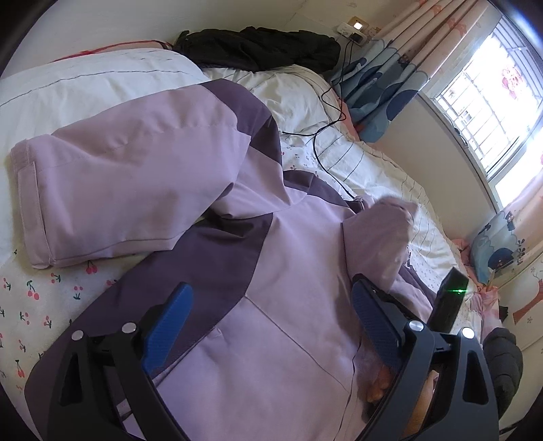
### i need the depth for pixel 426,98
[m] Digits only.
0.625

### i need the depth for pixel 210,344
[m] Digits only.
0.155

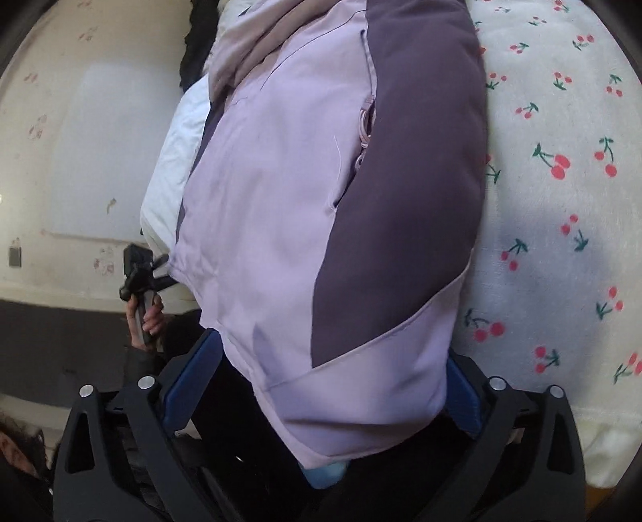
### i need the depth for pixel 488,239
[m] Digits only.
0.106

### i need the depth for pixel 145,392
[m] Digits only.
0.061

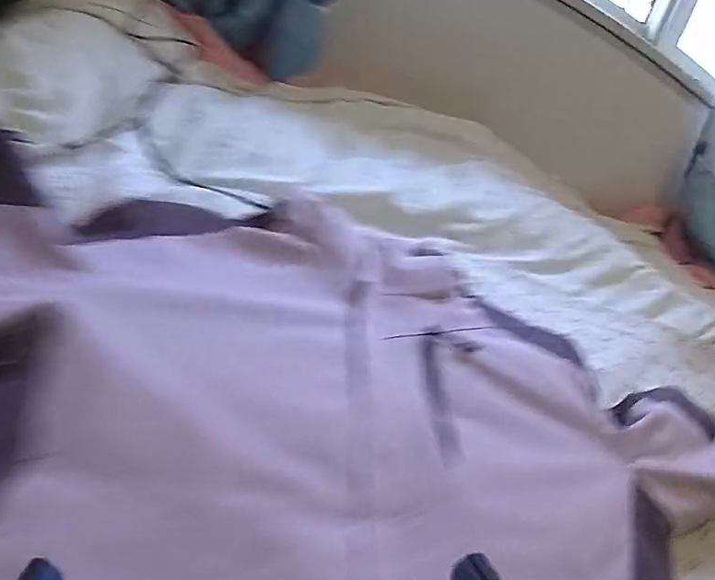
### i need the depth for pixel 571,177
[m] Digits only.
1.217

### i need the depth for pixel 263,172
[m] Digits only.
0.688

